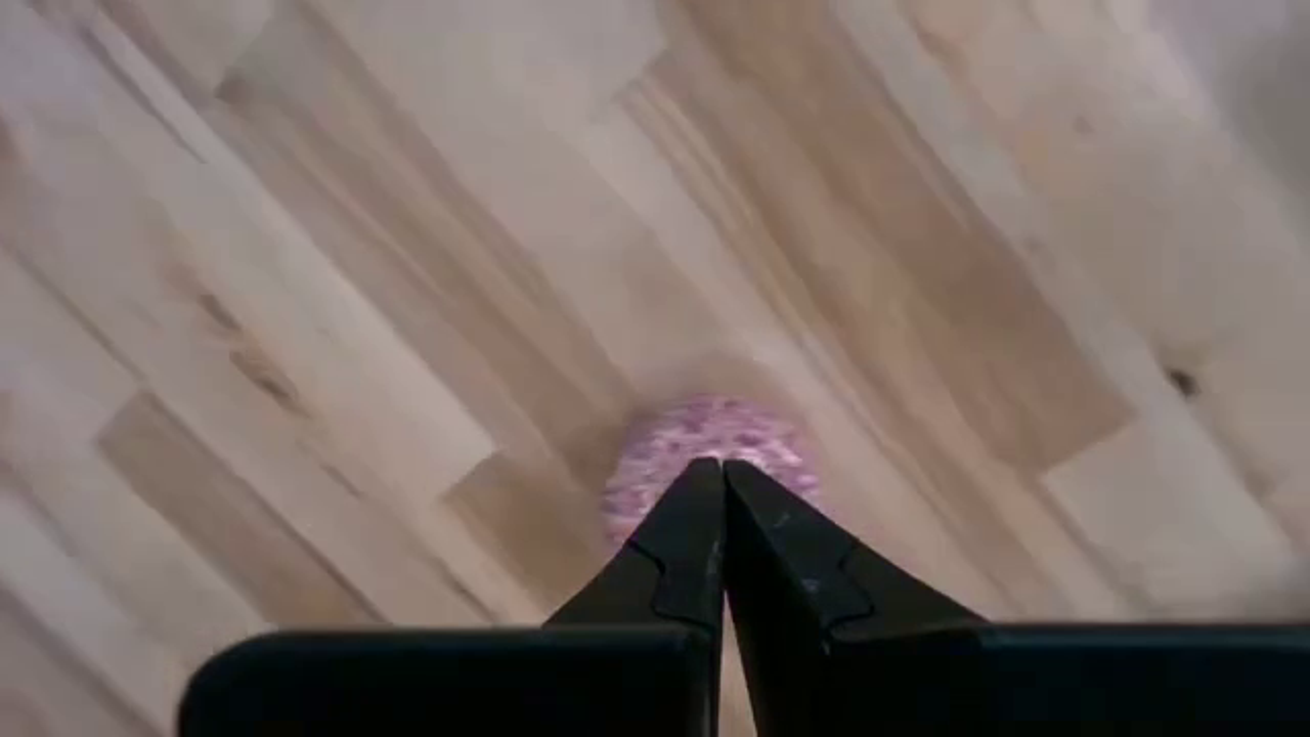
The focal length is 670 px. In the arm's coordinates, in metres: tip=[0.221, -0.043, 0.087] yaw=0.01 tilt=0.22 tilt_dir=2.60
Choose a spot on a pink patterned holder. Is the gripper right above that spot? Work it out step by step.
Pink patterned holder: at (711, 426)
Spot straight below the gripper: (766, 349)
Offset right in the image ≈ -0.015 m
Offset up in the image ≈ -0.024 m
Image right, in the arm's axes = (cos(yaw), sin(yaw)) = (cos(0.01), sin(0.01)) = (1.000, 0.010)
Image up, in the arm's axes = (-sin(yaw), cos(yaw)) = (-0.010, 1.000)
Move = offset right × image right + offset up × image up = -0.015 × (1.000, 0.010) + (-0.024) × (-0.010, 1.000) = (-0.015, -0.024) m
Target = tip + move = (0.221, -0.043) + (-0.015, -0.024) = (0.206, -0.067) m
Distance to move = √((-0.015)² + (-0.024)²) = 0.028 m
Lined up (within 0.02 m)? 0.028 ≥ 0.02, so no
